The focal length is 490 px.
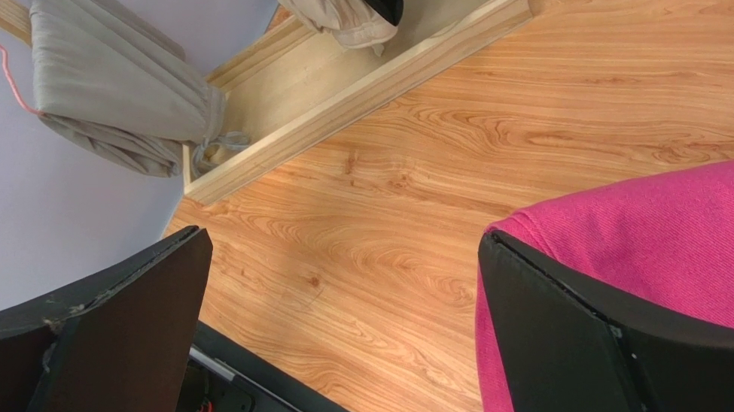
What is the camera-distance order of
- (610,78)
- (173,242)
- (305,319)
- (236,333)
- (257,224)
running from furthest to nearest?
1. (257,224)
2. (236,333)
3. (305,319)
4. (610,78)
5. (173,242)

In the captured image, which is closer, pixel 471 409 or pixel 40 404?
pixel 40 404

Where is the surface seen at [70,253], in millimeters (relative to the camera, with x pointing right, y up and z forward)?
(-492, -79, 783)

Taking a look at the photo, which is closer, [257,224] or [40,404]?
[40,404]

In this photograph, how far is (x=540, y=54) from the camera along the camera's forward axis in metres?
0.601

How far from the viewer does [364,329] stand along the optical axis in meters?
0.577

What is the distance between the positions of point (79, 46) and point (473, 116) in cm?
50.2

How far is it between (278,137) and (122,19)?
28.6 centimetres

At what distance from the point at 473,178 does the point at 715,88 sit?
0.832 feet

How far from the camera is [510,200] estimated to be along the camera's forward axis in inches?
21.62

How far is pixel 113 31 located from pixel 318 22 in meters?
0.292

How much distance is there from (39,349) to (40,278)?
33.06 inches

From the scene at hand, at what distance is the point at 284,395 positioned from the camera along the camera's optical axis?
1.957 ft

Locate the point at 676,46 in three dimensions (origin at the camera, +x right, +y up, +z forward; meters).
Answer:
(0.330, 0.171, 0.522)

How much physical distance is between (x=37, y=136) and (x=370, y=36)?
52.4cm

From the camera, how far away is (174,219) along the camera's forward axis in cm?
83.3

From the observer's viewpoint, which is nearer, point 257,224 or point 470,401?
point 470,401

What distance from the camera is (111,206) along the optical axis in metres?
0.818

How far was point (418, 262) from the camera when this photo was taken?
576mm

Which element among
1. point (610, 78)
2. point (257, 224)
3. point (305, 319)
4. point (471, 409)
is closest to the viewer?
point (471, 409)

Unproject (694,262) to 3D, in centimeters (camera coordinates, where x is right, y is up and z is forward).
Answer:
(18.6, -3.2, 28.4)

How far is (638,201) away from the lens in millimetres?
293

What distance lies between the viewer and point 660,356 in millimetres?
65
